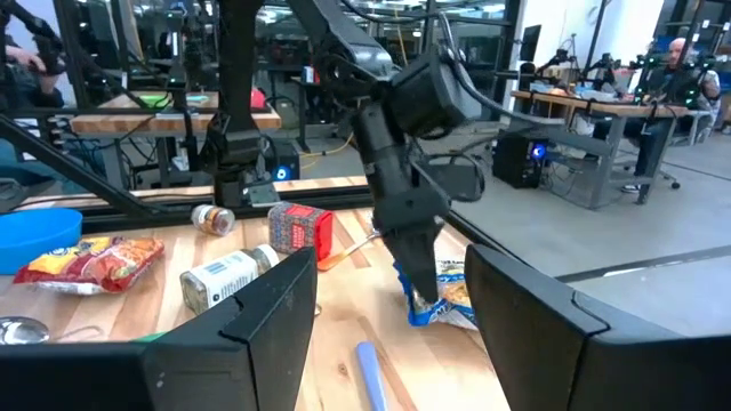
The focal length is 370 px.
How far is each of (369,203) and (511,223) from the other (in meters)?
2.326

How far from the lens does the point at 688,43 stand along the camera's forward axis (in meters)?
2.965

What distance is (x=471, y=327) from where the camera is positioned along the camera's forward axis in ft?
1.320

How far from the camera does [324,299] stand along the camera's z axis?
1.473 feet

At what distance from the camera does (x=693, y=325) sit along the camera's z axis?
177.0 cm

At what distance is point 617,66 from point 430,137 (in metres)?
3.727

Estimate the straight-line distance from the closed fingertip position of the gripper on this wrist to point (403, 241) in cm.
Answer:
22.8

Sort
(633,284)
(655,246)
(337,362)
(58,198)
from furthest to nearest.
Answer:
1. (655,246)
2. (633,284)
3. (58,198)
4. (337,362)

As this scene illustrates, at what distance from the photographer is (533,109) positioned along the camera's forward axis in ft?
11.831

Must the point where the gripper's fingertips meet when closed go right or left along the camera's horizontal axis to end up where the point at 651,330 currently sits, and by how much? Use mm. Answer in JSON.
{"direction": "right", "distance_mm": 37}

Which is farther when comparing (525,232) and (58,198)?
(525,232)

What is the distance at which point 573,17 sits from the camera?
404.9 cm

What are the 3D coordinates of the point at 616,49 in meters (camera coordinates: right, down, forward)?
(2.529, -1.539, 3.684)

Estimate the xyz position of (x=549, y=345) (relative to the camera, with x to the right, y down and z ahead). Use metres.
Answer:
(0.034, 0.026, 0.067)

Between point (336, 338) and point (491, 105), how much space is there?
279 millimetres

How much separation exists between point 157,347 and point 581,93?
3808 millimetres

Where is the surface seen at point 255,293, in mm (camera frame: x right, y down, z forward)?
(-22, 18, 75)

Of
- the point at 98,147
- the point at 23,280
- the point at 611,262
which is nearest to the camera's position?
the point at 23,280

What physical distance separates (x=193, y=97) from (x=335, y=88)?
1.434 m

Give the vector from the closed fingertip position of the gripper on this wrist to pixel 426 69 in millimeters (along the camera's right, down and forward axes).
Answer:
(46, -139, 225)

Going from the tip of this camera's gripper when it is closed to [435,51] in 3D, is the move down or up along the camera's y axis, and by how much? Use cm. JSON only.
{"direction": "up", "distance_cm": 15.3}

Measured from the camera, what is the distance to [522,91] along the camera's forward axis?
11.518 feet

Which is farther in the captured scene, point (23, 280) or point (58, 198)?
point (58, 198)

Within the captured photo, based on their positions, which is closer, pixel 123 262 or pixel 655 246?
pixel 123 262

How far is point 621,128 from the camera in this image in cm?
288.7

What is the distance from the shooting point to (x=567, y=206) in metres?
3.136

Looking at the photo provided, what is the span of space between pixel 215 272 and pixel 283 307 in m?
0.376
